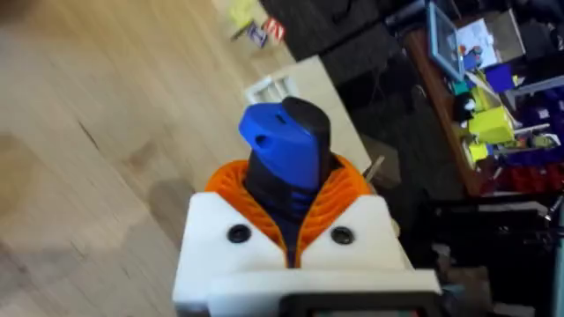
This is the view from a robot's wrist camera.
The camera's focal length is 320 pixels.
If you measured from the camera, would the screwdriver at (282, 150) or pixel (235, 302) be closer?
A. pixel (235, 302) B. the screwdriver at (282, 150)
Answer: A.
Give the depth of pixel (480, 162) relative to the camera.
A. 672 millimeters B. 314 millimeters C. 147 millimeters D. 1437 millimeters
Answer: D.
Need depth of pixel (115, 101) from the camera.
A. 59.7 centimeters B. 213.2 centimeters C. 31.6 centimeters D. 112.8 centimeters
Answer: C.
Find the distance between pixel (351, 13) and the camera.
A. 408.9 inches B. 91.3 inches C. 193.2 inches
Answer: B.
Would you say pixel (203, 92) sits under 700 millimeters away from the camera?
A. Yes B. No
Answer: A.
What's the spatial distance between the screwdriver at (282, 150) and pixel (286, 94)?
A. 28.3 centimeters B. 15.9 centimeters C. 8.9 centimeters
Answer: A.
